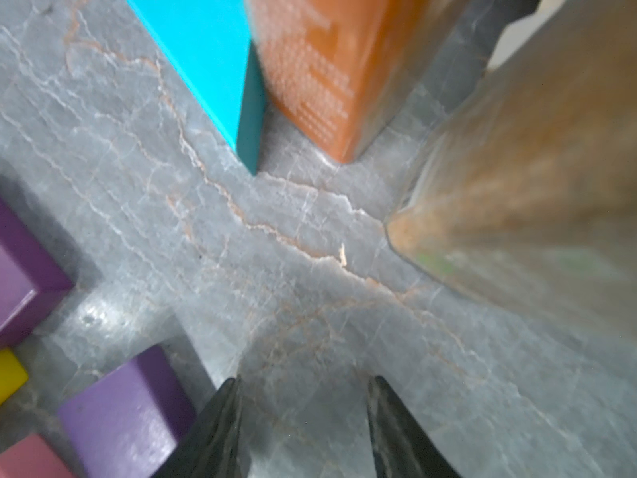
i need the depth for the spot at pixel (118,288)
Measure in millimeters.
96 mm

Checking: how far is the spot at pixel (527,388) from my camera right now (millimeters)?
102 mm

For the log: distance between the spot at pixel (312,451) and the spot at pixel (387,425) (millimeters)?
38 mm

How far off is the spot at pixel (387,425) from whoever took this picture (millimeters)?
76 mm

